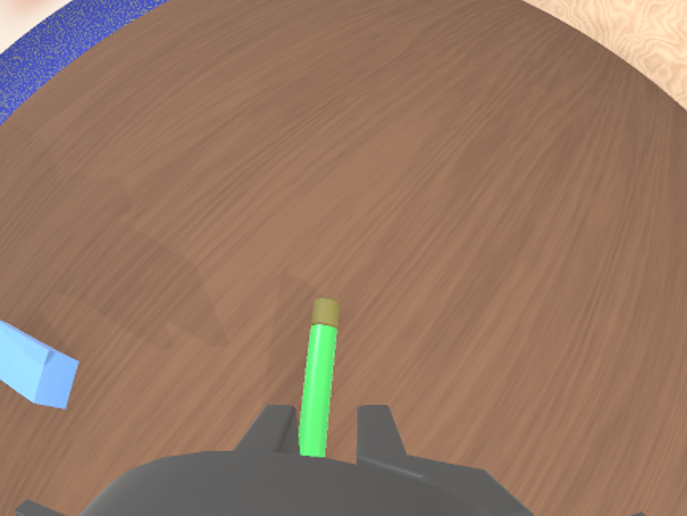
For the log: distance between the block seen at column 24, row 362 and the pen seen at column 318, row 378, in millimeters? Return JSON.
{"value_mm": 143}

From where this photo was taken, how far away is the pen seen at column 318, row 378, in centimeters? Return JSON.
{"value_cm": 13.2}

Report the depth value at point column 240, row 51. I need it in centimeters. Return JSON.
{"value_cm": 25.5}

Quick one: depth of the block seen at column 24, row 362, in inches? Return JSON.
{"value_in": 4.6}

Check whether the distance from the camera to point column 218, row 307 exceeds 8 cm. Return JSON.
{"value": true}

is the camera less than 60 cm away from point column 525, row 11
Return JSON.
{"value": true}

